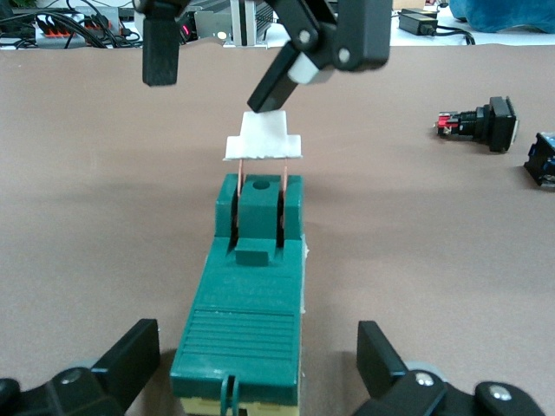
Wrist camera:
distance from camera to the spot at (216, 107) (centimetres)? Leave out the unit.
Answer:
38.7
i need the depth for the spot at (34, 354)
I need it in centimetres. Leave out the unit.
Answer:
15.0
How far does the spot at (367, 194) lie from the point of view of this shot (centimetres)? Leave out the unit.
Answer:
24.6
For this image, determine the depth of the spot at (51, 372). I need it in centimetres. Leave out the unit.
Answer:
14.3
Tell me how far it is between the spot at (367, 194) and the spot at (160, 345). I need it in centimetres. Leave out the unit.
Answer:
16.8
